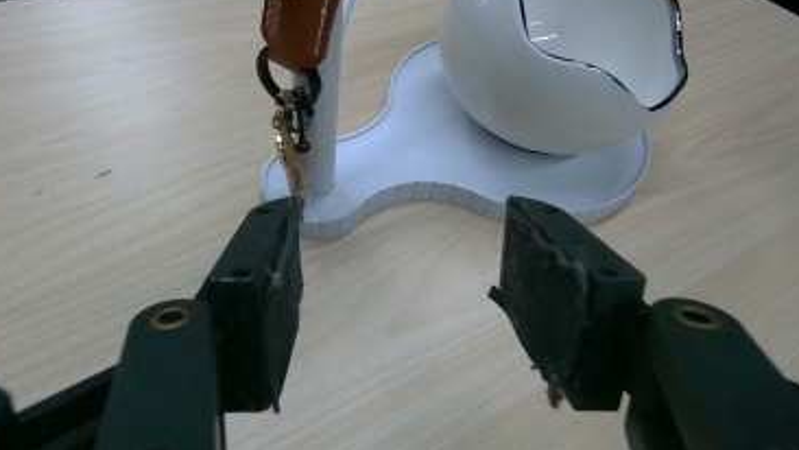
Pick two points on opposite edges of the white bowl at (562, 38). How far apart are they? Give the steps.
Real span ~ 13.6 cm
Edges: (442, 45), (680, 45)
Span in the image = 680 - 442 = 238 px
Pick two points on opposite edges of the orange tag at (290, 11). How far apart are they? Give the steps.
Real span ~ 2.2 cm
Edges: (265, 9), (332, 17)
Span in the image = sqrt((332 - 265)**2 + (17 - 9)**2) = 67 px
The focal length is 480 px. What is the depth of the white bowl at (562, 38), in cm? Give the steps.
Distance from the camera = focal length * real span / span in the image = 480 * 13.6 / 238 = 27.4 cm
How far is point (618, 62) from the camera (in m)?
0.291
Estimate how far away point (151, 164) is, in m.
0.262
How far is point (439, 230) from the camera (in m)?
0.255
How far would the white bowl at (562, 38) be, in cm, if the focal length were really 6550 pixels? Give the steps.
Distance from the camera = focal length * real span / span in the image = 6550 * 13.6 / 238 = 374.3 cm
